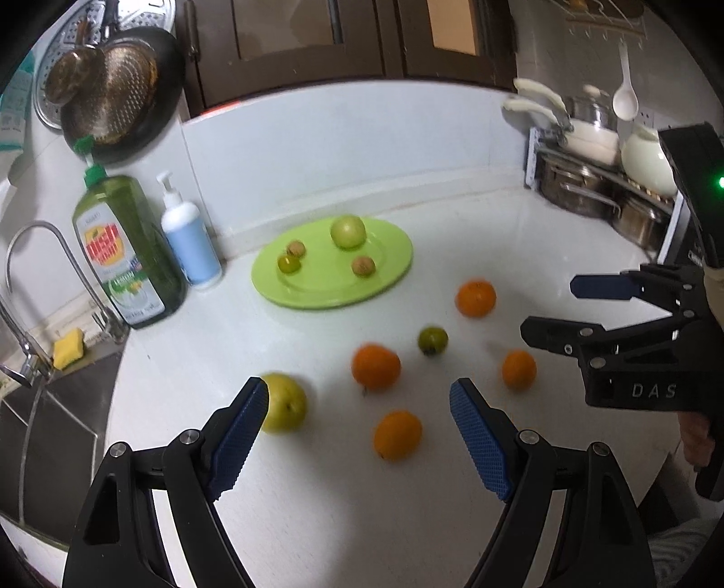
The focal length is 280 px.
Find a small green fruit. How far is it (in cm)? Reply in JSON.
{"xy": [432, 340], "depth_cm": 23.3}
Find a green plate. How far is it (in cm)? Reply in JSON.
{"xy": [317, 290], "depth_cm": 33.1}
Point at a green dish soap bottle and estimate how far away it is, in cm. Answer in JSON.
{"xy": [122, 253], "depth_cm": 25.2}
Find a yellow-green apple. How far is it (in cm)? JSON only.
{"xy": [288, 403], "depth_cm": 18.8}
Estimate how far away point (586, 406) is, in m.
0.175
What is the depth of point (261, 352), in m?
0.274
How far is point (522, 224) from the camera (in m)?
0.427
